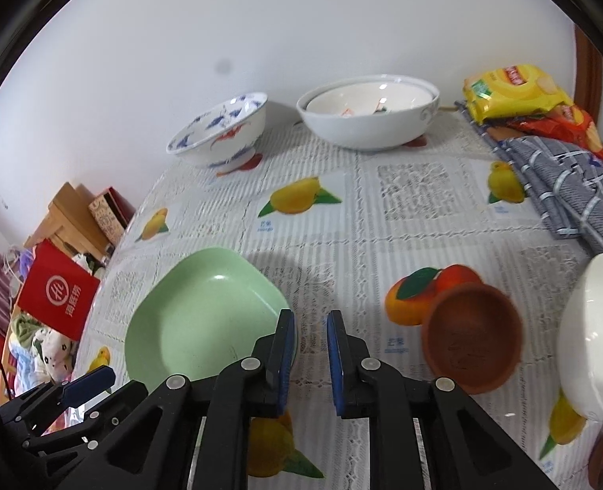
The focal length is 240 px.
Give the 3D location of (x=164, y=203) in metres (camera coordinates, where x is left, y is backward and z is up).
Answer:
(0.241, -0.376, 0.074)

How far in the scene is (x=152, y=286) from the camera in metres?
0.259

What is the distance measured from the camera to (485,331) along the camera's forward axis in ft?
0.406

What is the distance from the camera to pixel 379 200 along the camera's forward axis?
234mm

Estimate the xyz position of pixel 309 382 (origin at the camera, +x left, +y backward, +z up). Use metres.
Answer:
(-0.005, -0.150, -0.095)

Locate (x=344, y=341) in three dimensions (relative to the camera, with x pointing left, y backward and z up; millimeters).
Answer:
(-16, -85, -36)

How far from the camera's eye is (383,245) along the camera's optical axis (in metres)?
0.201

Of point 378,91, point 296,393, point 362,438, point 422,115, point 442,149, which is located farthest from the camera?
point 378,91

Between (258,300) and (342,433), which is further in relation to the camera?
(258,300)

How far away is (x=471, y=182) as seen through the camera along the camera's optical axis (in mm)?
214

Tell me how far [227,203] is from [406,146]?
0.248 m

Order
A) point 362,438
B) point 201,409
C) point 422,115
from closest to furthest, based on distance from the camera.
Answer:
point 201,409 → point 362,438 → point 422,115

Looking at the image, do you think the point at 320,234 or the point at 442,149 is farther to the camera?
the point at 442,149

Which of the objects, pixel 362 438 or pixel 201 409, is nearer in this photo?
pixel 201 409

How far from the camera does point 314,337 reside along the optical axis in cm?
17.0

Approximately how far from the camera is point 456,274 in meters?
0.164

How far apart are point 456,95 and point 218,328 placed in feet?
1.676

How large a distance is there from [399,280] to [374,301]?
25mm

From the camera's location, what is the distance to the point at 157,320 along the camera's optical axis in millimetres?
191

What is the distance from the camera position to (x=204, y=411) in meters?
0.060

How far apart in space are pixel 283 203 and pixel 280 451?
23.1cm

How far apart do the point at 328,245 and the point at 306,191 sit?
2.96 inches

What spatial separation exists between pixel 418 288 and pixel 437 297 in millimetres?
37
